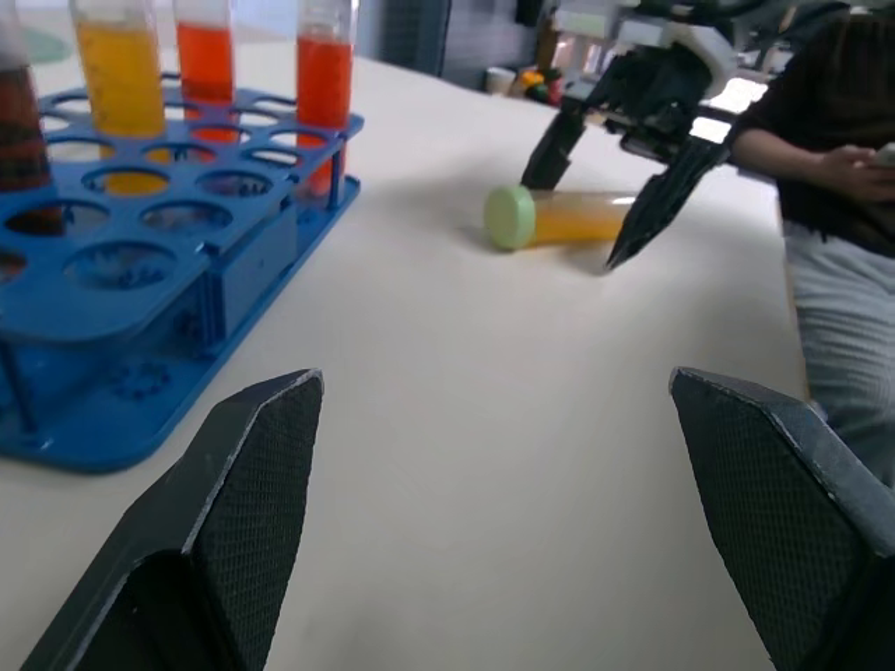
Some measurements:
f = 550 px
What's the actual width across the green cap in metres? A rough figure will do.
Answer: Approximately 0.03 m.
